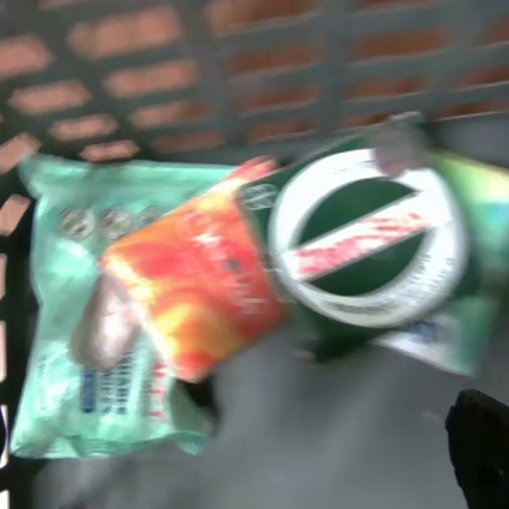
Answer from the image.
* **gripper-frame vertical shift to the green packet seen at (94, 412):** down by 5.9 centimetres
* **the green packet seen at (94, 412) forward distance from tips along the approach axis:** 6.0 centimetres
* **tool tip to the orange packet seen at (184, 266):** 7.2 centimetres
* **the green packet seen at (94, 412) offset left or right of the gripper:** left by 4.8 centimetres
